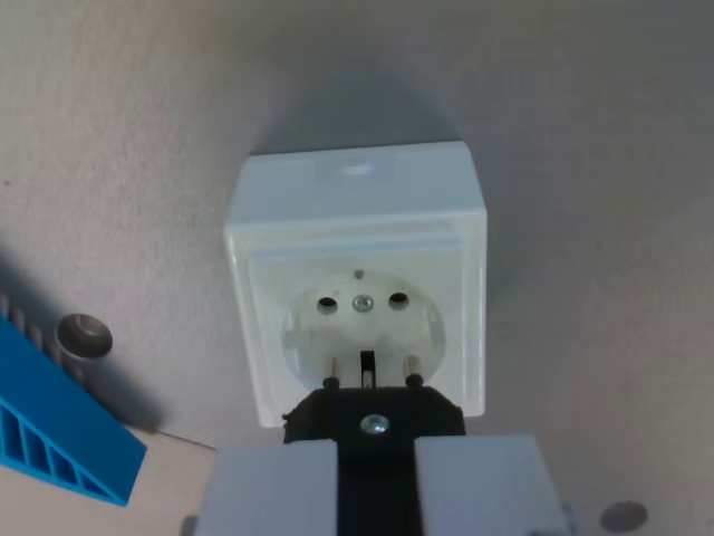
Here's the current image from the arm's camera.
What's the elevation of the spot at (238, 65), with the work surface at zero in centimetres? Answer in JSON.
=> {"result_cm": 0.0}
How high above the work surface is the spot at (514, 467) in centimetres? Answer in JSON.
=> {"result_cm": 11.2}
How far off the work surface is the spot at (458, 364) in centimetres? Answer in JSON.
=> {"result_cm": 5.0}
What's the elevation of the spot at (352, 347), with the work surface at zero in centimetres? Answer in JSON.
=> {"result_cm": 3.3}
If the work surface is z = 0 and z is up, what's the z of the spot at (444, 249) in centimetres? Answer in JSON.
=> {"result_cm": 4.8}
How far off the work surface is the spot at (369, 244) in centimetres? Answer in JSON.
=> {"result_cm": 4.7}
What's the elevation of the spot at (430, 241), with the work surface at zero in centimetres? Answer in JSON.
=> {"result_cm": 4.7}
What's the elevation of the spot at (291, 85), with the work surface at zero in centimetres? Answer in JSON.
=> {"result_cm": 0.0}
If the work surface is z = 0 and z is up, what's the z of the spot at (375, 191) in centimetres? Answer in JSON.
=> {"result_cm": 3.0}
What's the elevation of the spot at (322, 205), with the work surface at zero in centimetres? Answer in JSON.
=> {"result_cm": 3.5}
